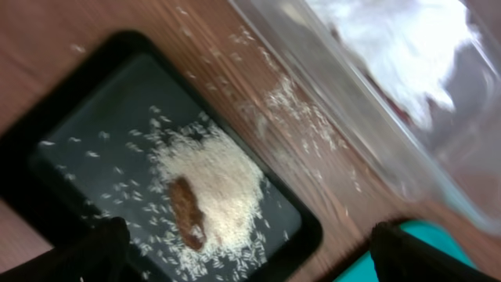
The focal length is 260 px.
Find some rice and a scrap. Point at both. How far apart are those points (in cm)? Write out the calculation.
Rice: at (215, 176), depth ≈ 26.4 cm
Scrap: at (188, 213), depth ≈ 26.2 cm
Difference across the image ≈ 4.7 cm
Depth difference = 26.4 − 26.2 = 0.2 cm
Distance = √(difference across the image² + depth difference²) = √(4.7² + 0.2²) = 4.7 cm
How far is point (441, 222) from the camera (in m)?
0.292
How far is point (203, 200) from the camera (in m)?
0.263
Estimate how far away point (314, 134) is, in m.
0.274
